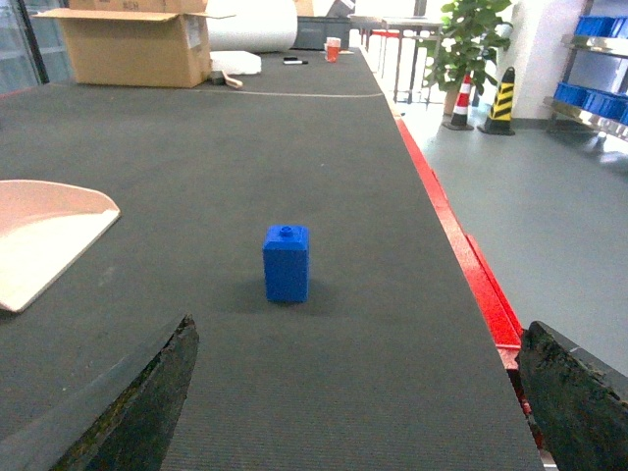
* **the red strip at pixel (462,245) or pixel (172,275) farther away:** red strip at pixel (462,245)
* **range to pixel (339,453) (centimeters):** 28.9
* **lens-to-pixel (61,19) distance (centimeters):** 136.0
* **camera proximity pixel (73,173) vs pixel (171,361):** pixel (171,361)
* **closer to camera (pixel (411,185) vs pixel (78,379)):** pixel (78,379)
